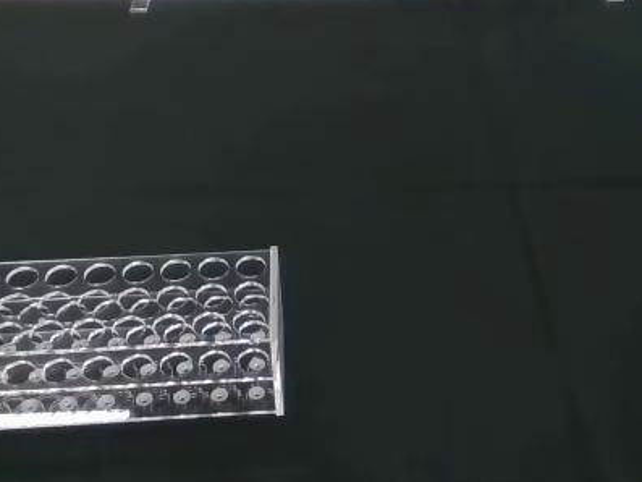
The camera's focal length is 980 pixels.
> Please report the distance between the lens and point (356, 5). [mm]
1045 millimeters
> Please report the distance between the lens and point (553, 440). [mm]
621 millimeters
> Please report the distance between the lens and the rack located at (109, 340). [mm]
673 millimeters
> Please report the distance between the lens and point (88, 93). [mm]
924 millimeters
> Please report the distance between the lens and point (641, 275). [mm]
730 millimeters
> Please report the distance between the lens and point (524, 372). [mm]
662 millimeters
